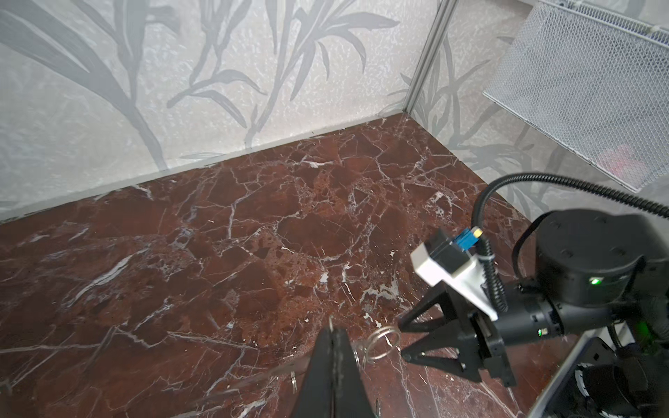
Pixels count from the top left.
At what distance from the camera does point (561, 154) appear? 22.8 inches.
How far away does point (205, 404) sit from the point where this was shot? 12.8 inches.
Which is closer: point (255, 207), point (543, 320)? Point (543, 320).
